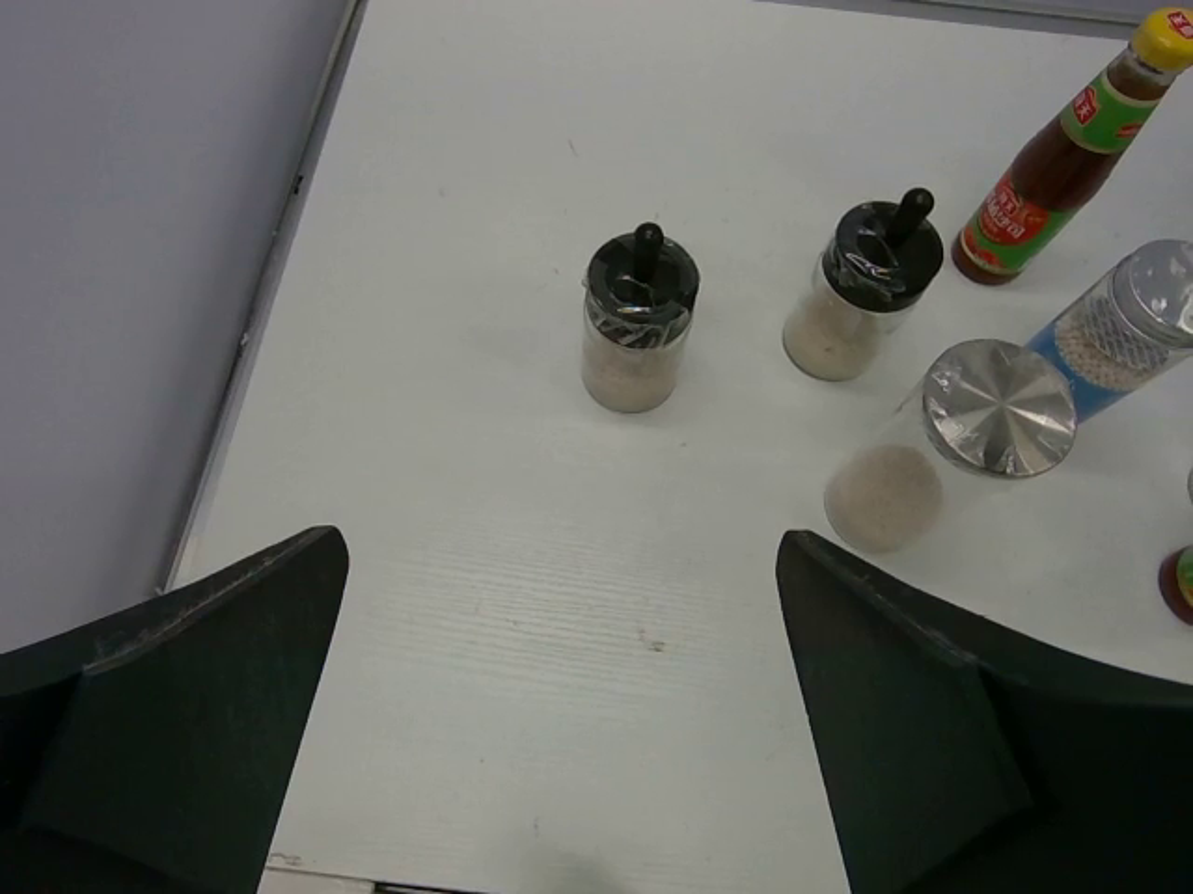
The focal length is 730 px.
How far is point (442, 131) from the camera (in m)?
0.56
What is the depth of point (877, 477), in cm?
38.5
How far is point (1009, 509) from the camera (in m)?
0.46
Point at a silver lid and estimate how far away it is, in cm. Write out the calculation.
Position in the image: (1000, 414)
Edges: (923, 408), (1074, 408)
Size in pixels = 1074 - 923 = 151 px
Actual size ~ 6.9 cm
Distance = focal length * actual size / size in pixels = 730 * 6.9 / 151 = 33.4 cm
